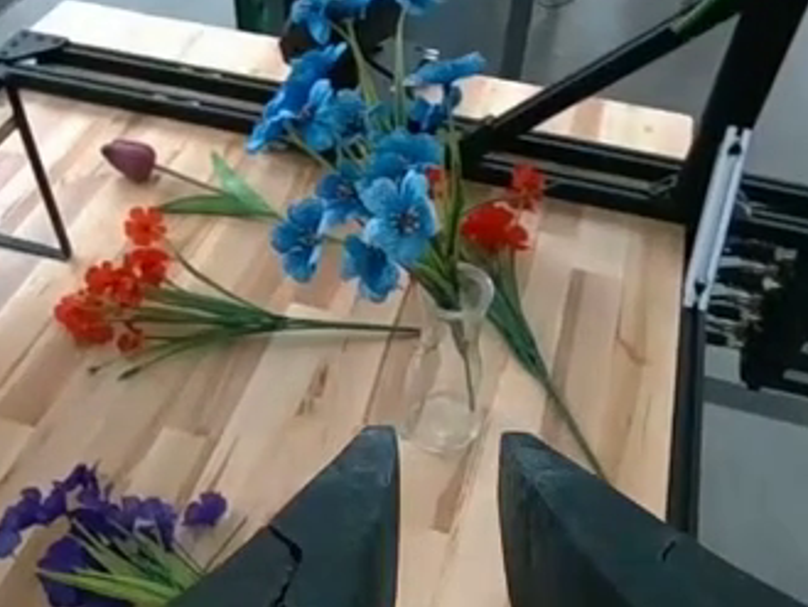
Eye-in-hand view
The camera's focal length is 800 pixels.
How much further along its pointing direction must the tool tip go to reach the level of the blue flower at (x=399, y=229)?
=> 21.9 centimetres
